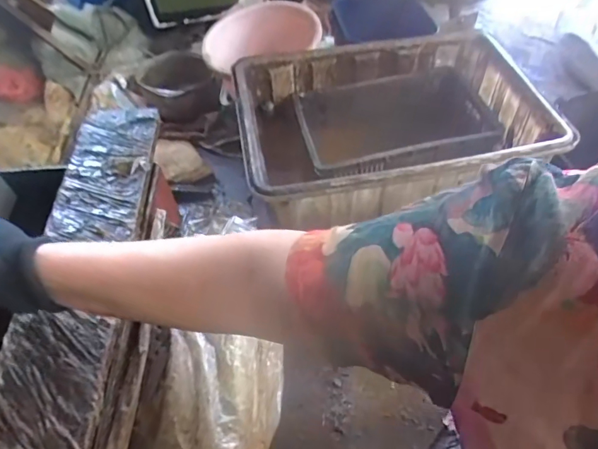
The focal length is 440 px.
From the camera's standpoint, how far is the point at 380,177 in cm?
86.1

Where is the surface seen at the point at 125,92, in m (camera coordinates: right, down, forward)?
(-0.584, -0.446, 1.587)

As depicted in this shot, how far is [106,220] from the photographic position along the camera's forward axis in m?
0.564

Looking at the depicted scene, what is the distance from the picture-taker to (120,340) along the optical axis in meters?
0.484

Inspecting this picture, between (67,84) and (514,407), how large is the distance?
1.828m

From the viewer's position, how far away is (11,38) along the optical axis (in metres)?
1.969

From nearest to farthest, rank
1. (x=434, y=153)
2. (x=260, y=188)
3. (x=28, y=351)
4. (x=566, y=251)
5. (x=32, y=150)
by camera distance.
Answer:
1. (x=566, y=251)
2. (x=28, y=351)
3. (x=260, y=188)
4. (x=434, y=153)
5. (x=32, y=150)

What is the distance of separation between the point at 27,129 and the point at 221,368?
53.41 inches

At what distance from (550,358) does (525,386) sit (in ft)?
0.072

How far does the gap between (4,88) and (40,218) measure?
1.334m

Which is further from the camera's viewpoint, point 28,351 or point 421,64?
point 421,64

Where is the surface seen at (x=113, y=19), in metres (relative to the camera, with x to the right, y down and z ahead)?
(-0.681, -0.761, 1.749)

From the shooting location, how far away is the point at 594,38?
1.597m

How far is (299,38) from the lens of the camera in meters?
1.305

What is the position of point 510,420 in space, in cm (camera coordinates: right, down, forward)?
(11.1, 10.2, 22.1)

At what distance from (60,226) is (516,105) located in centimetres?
106.7

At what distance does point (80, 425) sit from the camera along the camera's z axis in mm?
419

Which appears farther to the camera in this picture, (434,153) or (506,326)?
(434,153)

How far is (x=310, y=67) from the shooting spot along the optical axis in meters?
1.118

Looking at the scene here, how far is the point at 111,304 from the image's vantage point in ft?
1.325

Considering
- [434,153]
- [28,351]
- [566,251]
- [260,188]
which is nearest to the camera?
[566,251]

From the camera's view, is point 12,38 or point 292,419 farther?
point 12,38

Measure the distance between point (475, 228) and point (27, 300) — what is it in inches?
15.77
